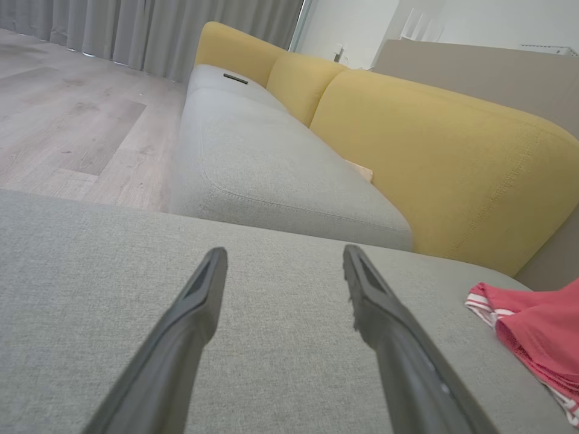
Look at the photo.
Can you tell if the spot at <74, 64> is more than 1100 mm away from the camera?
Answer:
Yep.
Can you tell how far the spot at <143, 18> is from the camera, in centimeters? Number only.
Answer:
288.5
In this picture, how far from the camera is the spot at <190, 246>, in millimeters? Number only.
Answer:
294
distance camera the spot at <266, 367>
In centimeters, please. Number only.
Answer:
19.8
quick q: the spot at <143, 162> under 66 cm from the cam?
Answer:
Nope.
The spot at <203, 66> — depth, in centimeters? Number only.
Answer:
227.7
